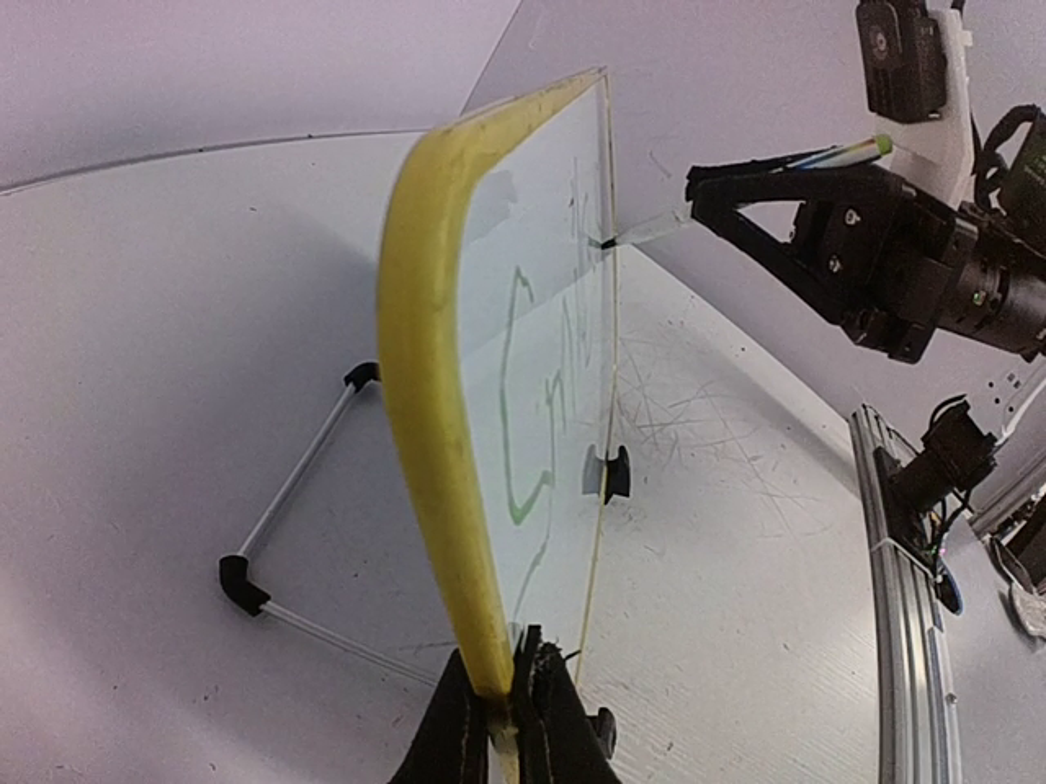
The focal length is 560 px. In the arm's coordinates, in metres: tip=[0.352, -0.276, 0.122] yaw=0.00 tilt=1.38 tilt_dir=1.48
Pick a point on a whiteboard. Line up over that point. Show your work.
Whiteboard: at (429, 425)
Spot straight below the gripper: (360, 772)
Gap right in the picture ≈ -0.035 m (measured in the arm's xy plane; from this camera angle, the point appears right of the landing spot)
Gap up in the picture ≈ -0.004 m
Picture right, in the arm's axes = (cos(yaw), sin(yaw)) = (cos(0.00), sin(0.00)) = (1.000, 0.000)
Picture up, in the arm's axes = (-sin(yaw), cos(yaw)) = (0.000, 1.000)
Move = gap right × picture right + gap up × picture up = -0.035 × (1.000, 0.000) + (-0.004) × (0.000, 1.000) = (-0.035, -0.004) m
New position = tip + move = (0.352, -0.276) + (-0.035, -0.004) = (0.317, -0.280) m
Distance to move = √((-0.035)² + (-0.004)²) = 0.035 m
Lined up already (within 0.02 m)? 0.035 ≥ 0.02, so no
